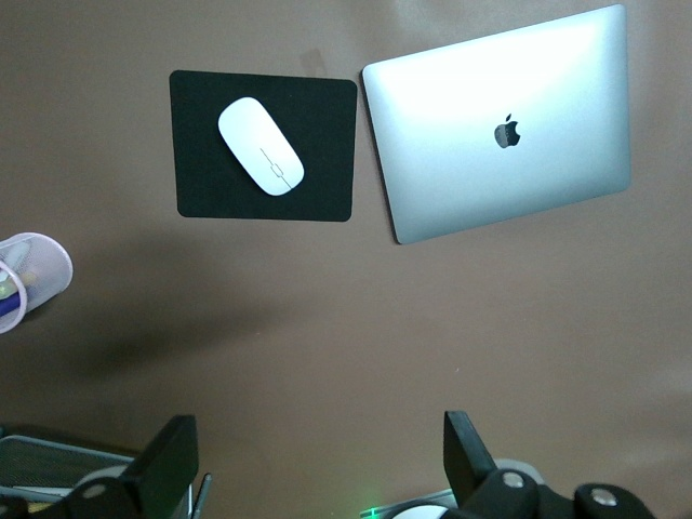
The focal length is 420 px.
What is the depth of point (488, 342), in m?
0.580
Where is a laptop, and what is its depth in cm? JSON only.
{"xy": [501, 127], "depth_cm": 48.7}
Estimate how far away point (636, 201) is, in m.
0.535
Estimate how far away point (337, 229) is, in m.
0.516
